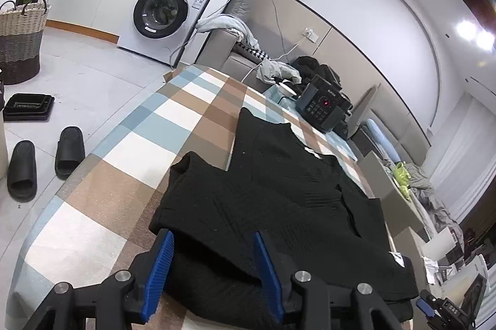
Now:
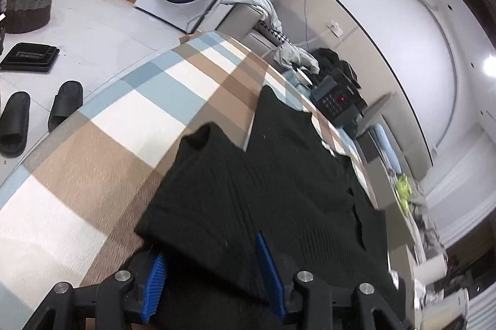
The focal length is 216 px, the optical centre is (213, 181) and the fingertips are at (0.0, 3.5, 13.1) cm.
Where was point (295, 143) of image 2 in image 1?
[277, 154]
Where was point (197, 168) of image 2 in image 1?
[184, 187]
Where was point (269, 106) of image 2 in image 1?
[248, 126]
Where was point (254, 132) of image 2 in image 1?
[235, 151]
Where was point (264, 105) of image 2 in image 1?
[243, 126]
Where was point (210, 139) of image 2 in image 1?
[190, 165]
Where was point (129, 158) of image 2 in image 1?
[136, 184]
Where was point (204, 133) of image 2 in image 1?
[186, 161]
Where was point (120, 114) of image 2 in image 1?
[124, 152]
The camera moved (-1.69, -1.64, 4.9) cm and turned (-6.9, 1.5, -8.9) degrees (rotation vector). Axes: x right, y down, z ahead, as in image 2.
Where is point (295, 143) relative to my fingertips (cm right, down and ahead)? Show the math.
Match in image 1: (277, 154)
Lens distortion: too large to triangulate
Depth by eye ≈ 29.8 cm
Right of the camera ≈ 12.1 cm
Down from the camera ≈ -5.6 cm
Offset = (right, down, depth) - fingertips = (12.1, -5.6, 29.8) - (0.0, 3.5, 13.1) = (12.1, -9.1, 16.7) cm
Between the fingers? no
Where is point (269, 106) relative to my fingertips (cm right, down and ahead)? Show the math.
Match in image 1: (248, 126)
Lens distortion: too large to triangulate
Depth by eye ≈ 29.8 cm
Right of the camera ≈ 8.2 cm
Down from the camera ≈ -11.0 cm
Offset = (right, down, depth) - fingertips = (8.2, -11.0, 29.8) - (0.0, 3.5, 13.1) = (8.2, -14.5, 16.7) cm
Between the fingers? no
